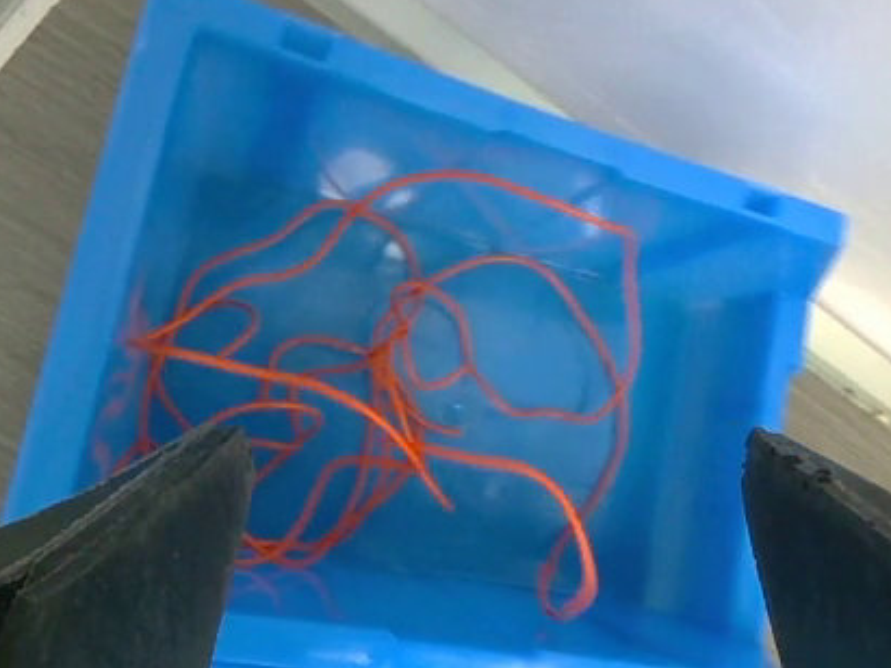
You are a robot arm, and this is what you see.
Prompt: Within 0.04m, is the end effector aimed at the blue bin located at (259, 116)? (Y/N)
Response: N

